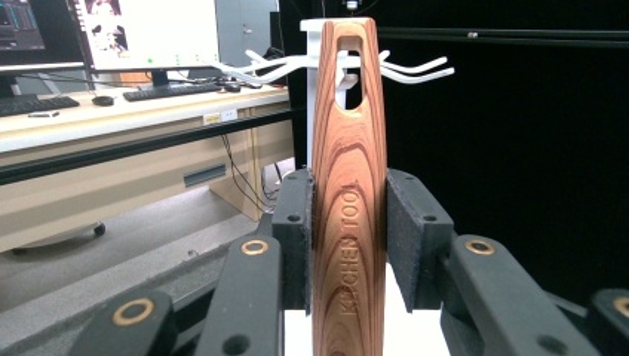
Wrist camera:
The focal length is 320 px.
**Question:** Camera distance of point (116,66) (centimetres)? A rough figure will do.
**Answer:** Point (116,66) sits about 147 cm away.

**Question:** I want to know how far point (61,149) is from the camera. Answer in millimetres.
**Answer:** 1124 mm, roughly.

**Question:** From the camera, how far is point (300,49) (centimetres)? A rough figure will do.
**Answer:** 134 cm or so.

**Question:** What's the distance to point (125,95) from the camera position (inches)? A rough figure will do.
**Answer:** Estimated at 57 in.

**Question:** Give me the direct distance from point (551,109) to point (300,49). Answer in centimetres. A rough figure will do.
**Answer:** Estimated: 92 cm.

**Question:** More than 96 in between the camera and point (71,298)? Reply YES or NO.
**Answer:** NO

